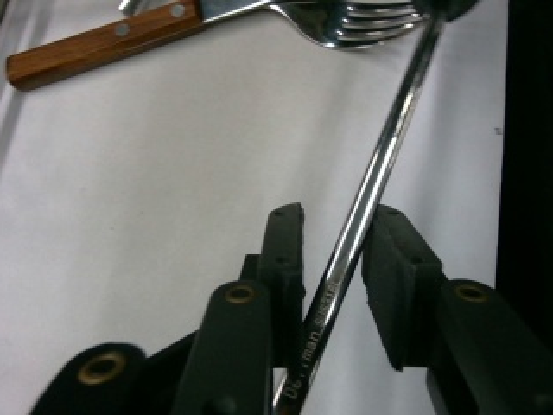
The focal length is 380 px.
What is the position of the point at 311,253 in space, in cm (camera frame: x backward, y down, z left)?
(-14.5, 1.8, -1.4)

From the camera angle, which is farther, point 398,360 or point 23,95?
point 23,95

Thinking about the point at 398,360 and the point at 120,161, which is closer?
the point at 398,360

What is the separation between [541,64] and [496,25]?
7.1cm

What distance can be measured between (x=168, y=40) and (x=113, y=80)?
3.3cm

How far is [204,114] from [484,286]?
5.30 inches

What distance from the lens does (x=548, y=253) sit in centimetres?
16.6

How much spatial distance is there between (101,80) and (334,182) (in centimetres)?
12.3

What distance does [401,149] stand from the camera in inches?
5.79

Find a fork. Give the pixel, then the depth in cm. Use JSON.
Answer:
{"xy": [351, 21], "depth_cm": 15.8}

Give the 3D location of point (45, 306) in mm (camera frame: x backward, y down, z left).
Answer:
(-163, 42, 97)

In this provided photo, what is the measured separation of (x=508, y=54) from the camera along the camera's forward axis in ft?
0.49

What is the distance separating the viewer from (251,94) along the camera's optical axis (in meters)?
0.17

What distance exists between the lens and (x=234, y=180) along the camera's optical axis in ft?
0.52

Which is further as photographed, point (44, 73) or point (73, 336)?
point (44, 73)

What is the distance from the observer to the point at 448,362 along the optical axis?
66mm

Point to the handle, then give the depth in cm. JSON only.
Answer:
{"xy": [377, 163], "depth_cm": 9.5}

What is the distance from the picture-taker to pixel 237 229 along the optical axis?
0.15 metres

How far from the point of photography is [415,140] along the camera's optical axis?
0.15 metres
